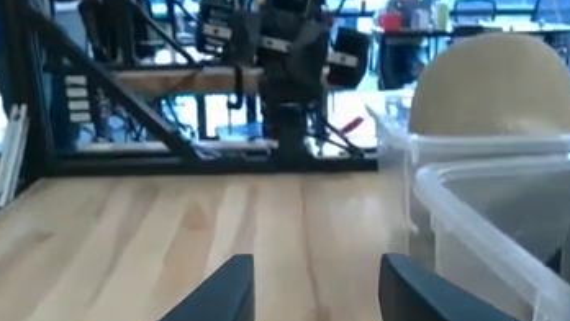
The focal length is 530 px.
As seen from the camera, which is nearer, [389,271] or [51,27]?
[389,271]

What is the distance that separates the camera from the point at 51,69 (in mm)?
737

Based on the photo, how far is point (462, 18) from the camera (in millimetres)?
4223

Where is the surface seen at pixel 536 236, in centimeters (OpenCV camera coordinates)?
(14.7, 4.5, 31.1)

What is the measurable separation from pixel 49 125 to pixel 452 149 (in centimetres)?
59.3

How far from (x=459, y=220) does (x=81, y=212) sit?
1.671ft

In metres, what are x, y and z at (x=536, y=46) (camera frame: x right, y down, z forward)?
(0.211, -0.095, 0.456)

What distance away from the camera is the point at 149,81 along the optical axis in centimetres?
177.3

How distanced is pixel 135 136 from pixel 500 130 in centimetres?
57.2

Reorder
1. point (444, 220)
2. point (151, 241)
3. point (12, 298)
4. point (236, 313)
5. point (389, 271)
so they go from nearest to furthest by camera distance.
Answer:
1. point (236, 313)
2. point (389, 271)
3. point (444, 220)
4. point (12, 298)
5. point (151, 241)

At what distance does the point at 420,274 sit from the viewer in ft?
0.31

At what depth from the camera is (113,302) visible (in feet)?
1.46

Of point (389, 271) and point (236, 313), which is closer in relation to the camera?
point (236, 313)

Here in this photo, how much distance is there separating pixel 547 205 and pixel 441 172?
0.234ft

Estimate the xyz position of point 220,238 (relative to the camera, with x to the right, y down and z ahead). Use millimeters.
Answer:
(-69, 83, 561)

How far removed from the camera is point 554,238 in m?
0.31

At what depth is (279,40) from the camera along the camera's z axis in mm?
595

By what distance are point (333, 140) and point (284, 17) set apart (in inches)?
9.56

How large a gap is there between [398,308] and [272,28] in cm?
53.7

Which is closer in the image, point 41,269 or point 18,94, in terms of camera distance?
point 41,269

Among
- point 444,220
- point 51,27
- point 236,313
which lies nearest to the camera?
point 236,313

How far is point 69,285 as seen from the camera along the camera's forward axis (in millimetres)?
469

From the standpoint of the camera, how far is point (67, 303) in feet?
1.45
